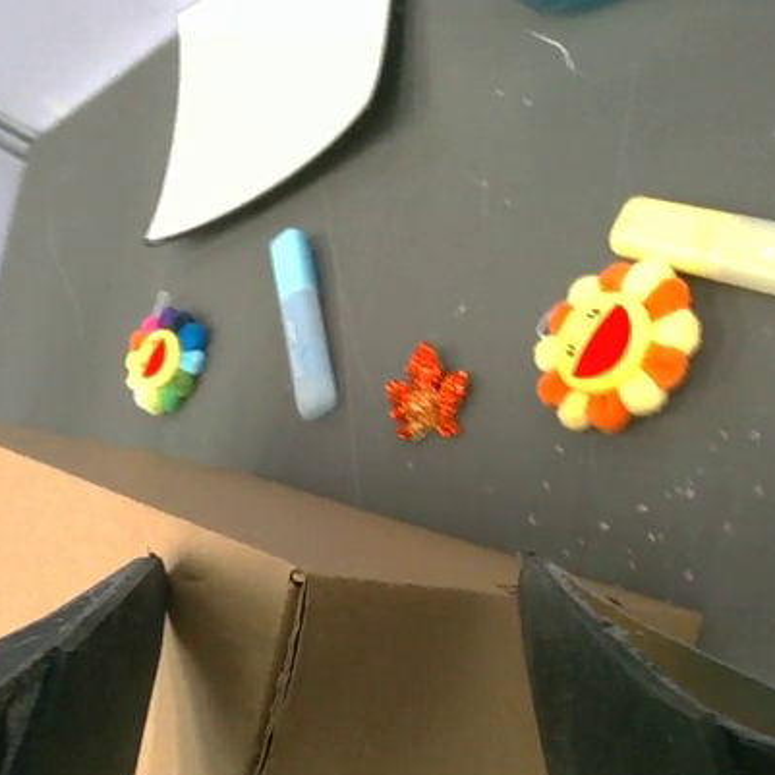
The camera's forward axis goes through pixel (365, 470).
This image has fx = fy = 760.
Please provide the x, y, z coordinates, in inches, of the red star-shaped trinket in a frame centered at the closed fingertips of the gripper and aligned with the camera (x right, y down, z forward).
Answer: (1.3, -2.0, 7.8)
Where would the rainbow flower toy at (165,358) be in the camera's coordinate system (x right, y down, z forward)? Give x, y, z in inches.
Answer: (-5.2, -2.9, 19.5)
